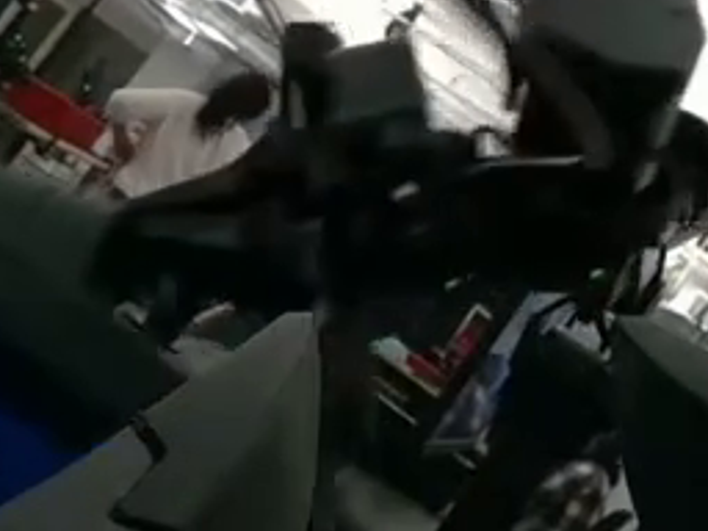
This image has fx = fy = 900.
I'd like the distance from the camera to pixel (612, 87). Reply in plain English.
The distance between the camera and pixel (612, 87) comes out to 31.1 centimetres.
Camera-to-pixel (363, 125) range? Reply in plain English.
As far as I can tell, pixel (363, 125) is 33.9 centimetres from the camera.
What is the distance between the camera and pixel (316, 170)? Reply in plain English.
Pixel (316, 170) appears at a camera distance of 33.8 centimetres.
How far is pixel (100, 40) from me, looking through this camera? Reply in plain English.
As far as I can tell, pixel (100, 40) is 496.8 centimetres from the camera.
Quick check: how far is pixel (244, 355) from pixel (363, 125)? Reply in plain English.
In the real scene, pixel (244, 355) and pixel (363, 125) are separated by 25.4 centimetres, point to point.
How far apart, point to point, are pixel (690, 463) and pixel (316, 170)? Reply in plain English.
The vector from pixel (690, 463) to pixel (316, 170) has a length of 26.3 centimetres.
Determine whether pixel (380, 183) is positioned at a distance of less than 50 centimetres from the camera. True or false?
true
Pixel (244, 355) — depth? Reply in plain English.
Relative to the camera, pixel (244, 355) sits at a depth of 9.4 centimetres.
